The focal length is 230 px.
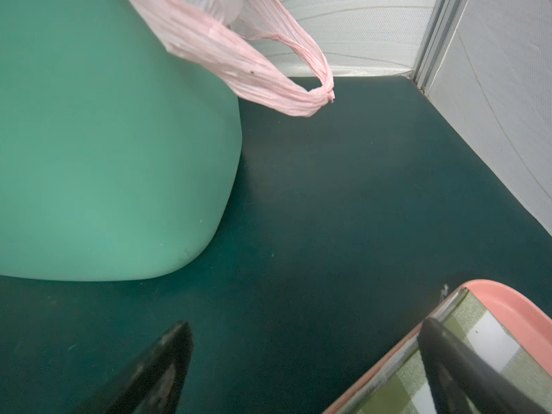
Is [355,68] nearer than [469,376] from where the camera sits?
No

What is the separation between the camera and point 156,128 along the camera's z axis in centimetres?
11.3

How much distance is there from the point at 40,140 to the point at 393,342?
8.01 inches

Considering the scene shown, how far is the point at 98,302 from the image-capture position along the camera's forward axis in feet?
0.586

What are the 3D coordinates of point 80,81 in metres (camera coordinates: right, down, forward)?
(-0.066, -0.040, 0.087)

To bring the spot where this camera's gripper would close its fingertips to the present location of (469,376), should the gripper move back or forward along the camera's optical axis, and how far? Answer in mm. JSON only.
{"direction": "back", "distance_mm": 35}

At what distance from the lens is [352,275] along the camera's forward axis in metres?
0.180

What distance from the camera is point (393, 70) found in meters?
0.404

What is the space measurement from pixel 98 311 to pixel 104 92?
145 mm

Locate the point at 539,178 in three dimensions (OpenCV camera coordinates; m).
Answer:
(0.316, -0.031, 0.242)

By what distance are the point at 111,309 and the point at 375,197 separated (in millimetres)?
231

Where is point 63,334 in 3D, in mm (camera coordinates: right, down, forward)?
(-134, 76, 168)

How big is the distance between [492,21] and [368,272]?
1.308ft

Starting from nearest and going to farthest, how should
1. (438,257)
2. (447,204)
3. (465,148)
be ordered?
(438,257) < (447,204) < (465,148)

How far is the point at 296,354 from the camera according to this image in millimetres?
152

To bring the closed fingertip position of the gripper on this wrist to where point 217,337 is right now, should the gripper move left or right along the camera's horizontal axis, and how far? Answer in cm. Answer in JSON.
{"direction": "left", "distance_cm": 4.9}

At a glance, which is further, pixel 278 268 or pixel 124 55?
pixel 278 268

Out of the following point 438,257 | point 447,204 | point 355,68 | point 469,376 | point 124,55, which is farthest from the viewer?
point 355,68

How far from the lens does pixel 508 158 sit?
272 mm

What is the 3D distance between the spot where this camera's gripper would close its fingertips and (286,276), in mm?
87

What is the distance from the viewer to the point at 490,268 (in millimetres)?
177

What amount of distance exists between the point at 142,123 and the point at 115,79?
0.060 feet

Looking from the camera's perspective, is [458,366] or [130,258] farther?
[130,258]

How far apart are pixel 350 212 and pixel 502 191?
178 mm

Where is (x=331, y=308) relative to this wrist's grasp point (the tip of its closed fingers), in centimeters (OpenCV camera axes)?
(2.9, 2.0, 7.1)

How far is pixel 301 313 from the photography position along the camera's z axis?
16.6cm

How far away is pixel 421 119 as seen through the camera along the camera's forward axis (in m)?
0.310
